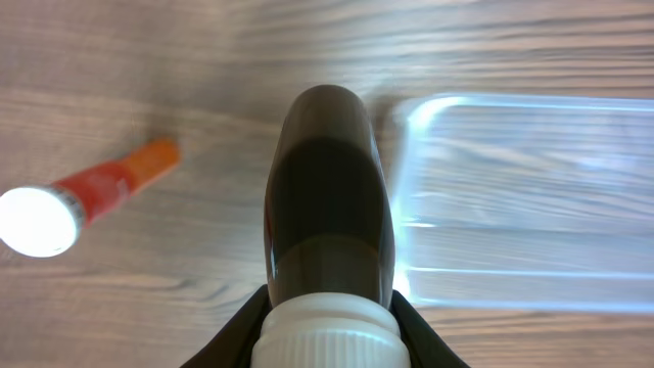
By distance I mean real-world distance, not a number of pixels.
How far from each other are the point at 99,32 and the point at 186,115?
3.25 inches

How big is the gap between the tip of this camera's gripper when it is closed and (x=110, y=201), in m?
0.148

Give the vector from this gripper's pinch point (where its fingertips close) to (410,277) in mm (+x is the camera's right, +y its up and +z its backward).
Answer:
(78, -54, -219)

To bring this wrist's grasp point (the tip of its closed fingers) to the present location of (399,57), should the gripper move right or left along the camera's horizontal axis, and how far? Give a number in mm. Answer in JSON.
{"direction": "right", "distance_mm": 55}

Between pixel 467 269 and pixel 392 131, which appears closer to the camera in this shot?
pixel 392 131

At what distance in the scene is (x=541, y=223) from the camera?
0.981ft

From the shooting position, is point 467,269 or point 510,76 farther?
point 467,269

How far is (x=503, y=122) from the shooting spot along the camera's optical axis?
26.9 centimetres

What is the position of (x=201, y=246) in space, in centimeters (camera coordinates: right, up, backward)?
(-11.4, -5.6, -29.9)

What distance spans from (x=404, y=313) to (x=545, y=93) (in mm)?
265

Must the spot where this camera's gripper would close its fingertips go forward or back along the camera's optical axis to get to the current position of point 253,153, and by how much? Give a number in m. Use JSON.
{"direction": "forward", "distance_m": 0.178}

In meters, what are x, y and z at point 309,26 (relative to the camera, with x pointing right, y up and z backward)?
(-0.014, 0.117, -0.244)

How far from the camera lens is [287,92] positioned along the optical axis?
258mm

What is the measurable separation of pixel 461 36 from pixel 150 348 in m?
0.404

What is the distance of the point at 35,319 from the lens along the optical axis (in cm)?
32.0

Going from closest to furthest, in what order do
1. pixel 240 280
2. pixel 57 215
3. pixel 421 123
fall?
pixel 57 215 → pixel 421 123 → pixel 240 280

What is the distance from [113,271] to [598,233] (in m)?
0.450

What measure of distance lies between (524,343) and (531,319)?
31mm

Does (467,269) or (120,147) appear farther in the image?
(467,269)

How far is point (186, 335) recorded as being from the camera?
330mm

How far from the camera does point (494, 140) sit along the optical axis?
0.274 metres

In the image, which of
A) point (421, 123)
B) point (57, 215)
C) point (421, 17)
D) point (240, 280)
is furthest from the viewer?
point (240, 280)

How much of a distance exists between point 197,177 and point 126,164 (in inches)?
2.94

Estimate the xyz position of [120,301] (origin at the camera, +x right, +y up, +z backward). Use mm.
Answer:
(-200, -111, -315)

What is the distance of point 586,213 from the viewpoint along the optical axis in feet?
0.973

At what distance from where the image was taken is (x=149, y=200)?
28.4 centimetres

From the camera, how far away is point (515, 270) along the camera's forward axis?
0.315 m
